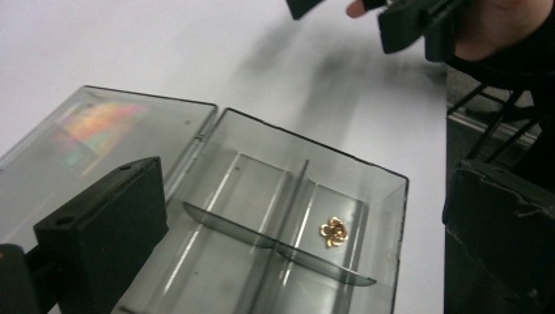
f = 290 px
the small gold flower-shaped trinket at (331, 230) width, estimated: 15 millimeters.
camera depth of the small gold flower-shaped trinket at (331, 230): 194 millimeters.
